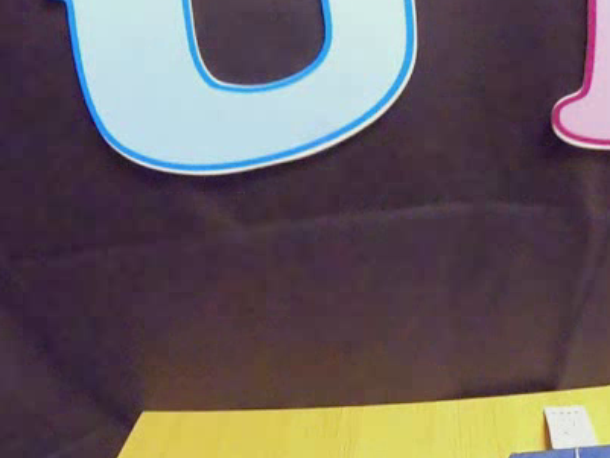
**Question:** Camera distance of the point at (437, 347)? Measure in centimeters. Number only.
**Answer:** 50.7

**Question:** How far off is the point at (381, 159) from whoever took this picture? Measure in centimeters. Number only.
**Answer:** 41.2

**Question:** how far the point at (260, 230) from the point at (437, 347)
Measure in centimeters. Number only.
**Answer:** 24.2

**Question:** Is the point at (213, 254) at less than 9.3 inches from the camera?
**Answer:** no

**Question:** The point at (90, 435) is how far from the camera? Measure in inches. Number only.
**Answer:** 26.0

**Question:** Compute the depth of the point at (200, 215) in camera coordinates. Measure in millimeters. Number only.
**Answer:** 466

